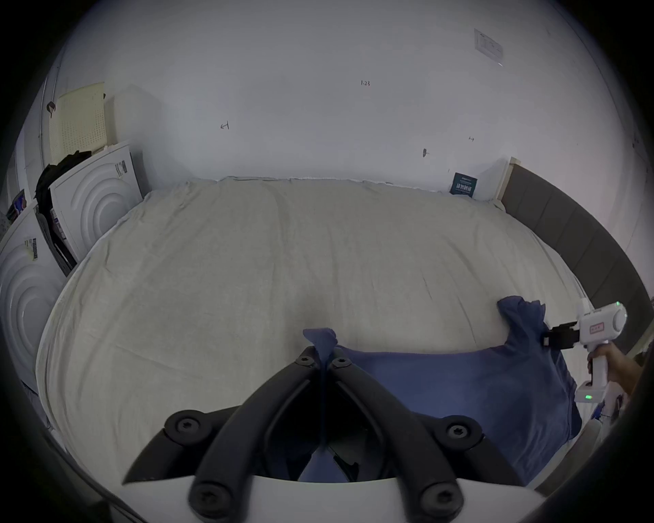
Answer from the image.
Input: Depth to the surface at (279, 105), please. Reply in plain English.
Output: It's 0.659 metres away.
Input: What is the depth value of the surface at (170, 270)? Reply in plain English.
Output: About 0.325 metres from the camera.
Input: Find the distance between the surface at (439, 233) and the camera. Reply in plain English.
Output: Roughly 0.501 metres.
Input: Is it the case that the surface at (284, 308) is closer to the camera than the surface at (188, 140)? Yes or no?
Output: Yes.
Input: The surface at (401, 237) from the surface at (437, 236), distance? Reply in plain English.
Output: About 0.125 metres.
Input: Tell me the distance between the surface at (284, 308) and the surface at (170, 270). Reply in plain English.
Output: approx 0.277 metres
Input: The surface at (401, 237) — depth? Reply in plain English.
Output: About 0.463 metres from the camera.
